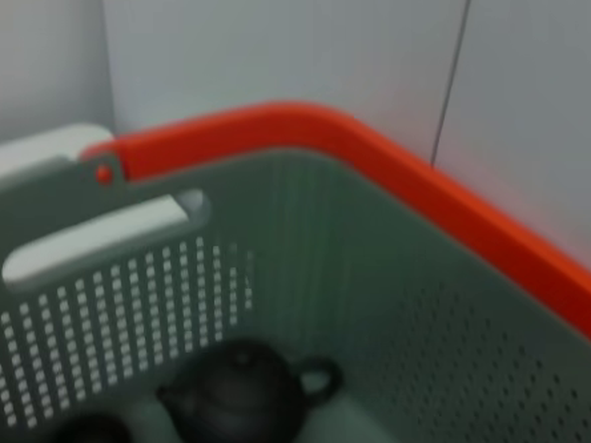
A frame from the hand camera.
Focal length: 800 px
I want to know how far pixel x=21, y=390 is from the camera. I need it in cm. Roughly 43.1 centimetres.
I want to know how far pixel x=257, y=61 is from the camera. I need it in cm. Roughly 52.4 centimetres.
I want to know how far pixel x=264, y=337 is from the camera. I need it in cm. Roughly 51.3 centimetres.
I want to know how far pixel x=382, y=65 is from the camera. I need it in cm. Roughly 42.3 centimetres.
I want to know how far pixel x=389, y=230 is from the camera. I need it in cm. Roughly 42.0 centimetres.
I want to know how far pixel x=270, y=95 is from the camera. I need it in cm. Roughly 52.4 centimetres.
